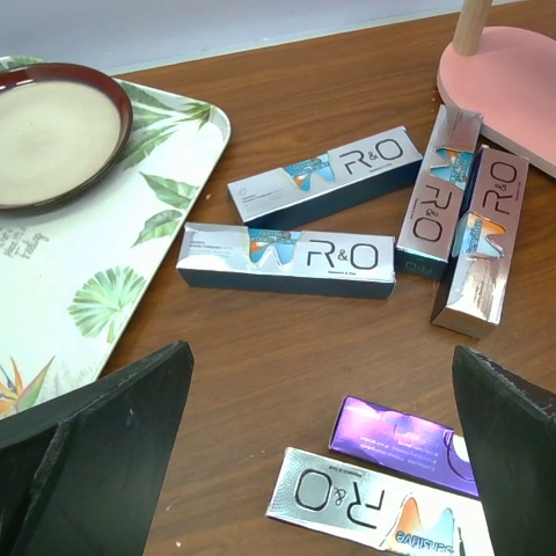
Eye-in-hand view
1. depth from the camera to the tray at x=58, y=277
about 0.405 m
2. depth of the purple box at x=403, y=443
about 0.320 m
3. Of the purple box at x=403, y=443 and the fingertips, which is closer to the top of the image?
the fingertips
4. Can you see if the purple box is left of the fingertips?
no
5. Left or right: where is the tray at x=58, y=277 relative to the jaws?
left
